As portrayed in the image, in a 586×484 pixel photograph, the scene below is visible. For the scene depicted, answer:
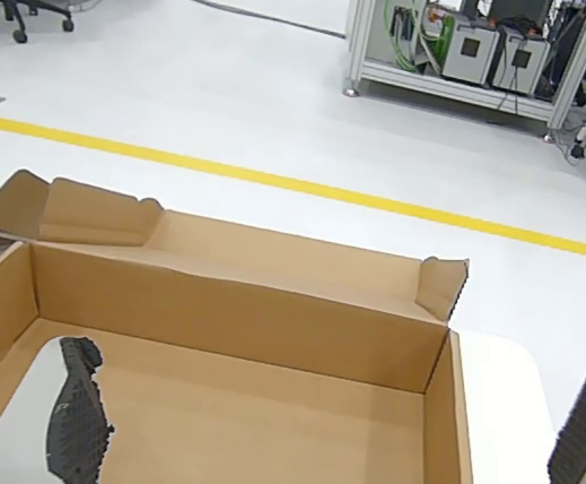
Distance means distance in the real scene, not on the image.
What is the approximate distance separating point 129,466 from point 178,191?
1645 millimetres

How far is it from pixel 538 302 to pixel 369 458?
4.820ft

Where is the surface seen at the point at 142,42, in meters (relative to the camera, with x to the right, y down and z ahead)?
(-0.783, -1.012, 3.021)

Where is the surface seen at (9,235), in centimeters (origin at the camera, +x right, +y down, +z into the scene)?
(-22.4, -0.3, 45.8)

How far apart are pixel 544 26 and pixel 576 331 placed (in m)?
1.974

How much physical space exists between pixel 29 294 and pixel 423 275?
14.15 inches

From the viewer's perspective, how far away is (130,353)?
418mm

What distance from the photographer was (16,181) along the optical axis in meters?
0.464

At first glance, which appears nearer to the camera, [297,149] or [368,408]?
[368,408]

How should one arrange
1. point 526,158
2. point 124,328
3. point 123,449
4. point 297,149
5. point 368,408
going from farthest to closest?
1. point 526,158
2. point 297,149
3. point 124,328
4. point 368,408
5. point 123,449

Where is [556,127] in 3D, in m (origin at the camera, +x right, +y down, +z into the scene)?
(1.296, -0.585, 2.646)

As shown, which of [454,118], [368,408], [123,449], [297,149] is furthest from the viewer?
[454,118]

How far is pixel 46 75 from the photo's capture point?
256.8 cm

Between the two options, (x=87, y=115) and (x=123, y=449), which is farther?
(x=87, y=115)

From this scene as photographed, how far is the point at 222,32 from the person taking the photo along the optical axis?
329.8cm

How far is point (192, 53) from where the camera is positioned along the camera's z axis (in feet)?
9.773

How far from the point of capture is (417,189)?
6.941 feet

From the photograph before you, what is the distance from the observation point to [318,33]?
11.595 feet

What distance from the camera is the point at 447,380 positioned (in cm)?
35.1

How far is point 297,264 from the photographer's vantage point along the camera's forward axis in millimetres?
603

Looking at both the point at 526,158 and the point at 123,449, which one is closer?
the point at 123,449

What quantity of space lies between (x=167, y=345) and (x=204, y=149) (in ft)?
5.954

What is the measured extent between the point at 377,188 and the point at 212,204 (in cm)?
62.5
